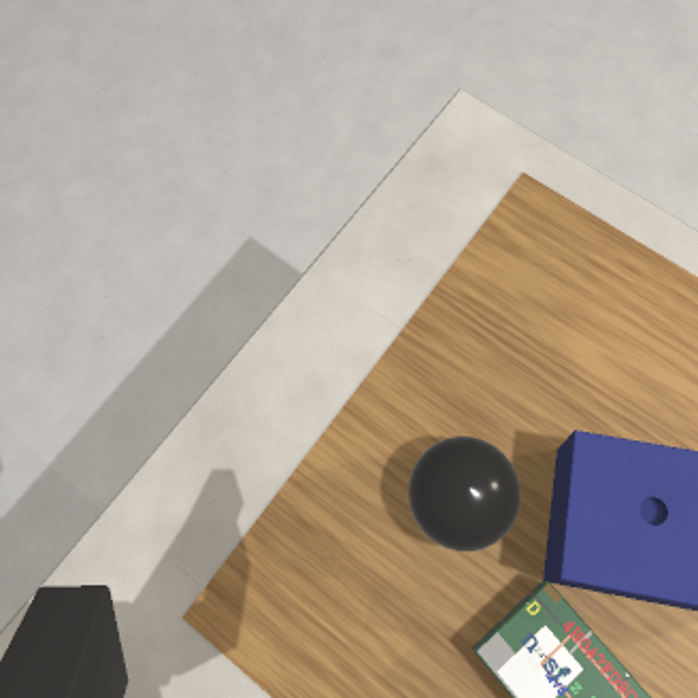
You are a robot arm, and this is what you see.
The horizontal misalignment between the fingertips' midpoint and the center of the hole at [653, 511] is 11.3 cm.
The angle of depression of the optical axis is 73°.
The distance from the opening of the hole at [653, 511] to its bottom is 0.8 cm.
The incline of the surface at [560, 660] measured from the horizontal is 0°.
